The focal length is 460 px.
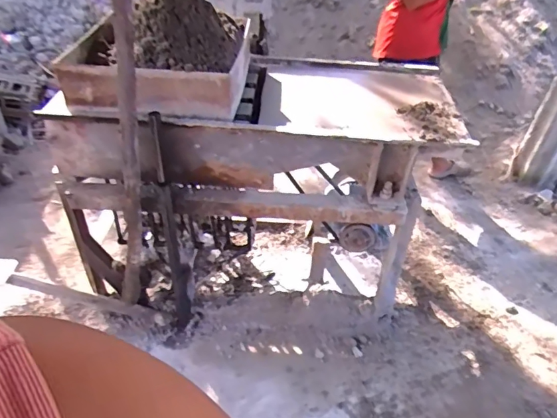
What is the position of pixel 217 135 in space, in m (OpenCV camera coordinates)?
(-0.174, -0.210, 1.309)

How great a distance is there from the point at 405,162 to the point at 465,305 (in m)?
0.886

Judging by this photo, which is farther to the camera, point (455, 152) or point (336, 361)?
point (336, 361)

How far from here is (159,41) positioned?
1.258 metres

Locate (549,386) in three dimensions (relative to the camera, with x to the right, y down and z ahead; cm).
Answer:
(95.3, 62.3, 159.7)

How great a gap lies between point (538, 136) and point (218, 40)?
6.027ft

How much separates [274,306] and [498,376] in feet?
2.808

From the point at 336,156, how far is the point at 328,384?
793mm

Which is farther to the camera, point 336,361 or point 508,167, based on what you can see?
point 508,167

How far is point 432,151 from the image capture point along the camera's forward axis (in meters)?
1.272

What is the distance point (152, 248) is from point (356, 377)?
0.886 metres

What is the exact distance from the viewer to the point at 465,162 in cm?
266.5

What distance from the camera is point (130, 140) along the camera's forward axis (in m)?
1.173

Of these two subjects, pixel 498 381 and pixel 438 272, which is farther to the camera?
pixel 438 272

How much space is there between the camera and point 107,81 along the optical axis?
119.4 cm

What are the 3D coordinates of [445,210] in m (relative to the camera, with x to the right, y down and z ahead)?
(0.858, 0.007, 2.339)

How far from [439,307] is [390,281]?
0.381 meters

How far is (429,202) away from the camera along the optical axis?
7.693 feet

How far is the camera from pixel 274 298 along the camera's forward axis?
1.802 meters

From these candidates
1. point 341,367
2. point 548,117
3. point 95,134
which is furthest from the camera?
point 548,117

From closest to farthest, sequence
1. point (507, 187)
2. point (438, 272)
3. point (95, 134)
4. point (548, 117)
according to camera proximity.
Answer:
point (95, 134) < point (438, 272) < point (548, 117) < point (507, 187)

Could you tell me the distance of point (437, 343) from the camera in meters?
1.738

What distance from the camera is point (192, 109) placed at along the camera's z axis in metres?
1.259
